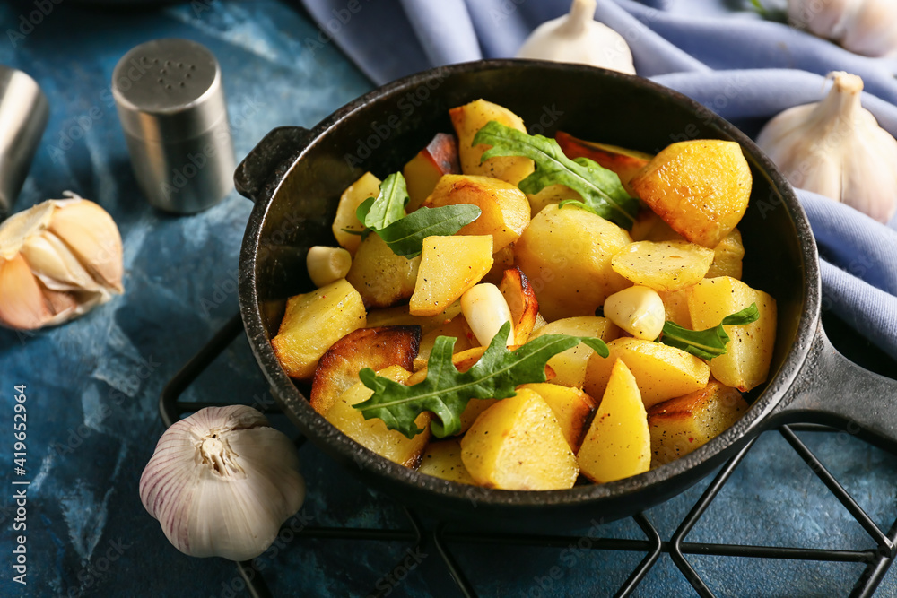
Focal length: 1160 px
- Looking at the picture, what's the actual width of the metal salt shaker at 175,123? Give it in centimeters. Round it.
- About 5 centimeters.
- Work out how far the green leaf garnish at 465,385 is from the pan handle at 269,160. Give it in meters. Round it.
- About 0.12 meters.
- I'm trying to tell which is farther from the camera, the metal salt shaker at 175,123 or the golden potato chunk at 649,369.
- The metal salt shaker.
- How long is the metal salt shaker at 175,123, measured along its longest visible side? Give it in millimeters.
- About 80 millimeters.
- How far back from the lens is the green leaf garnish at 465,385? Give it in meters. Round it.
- About 0.38 meters.
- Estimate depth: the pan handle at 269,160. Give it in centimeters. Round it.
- About 44 centimeters.
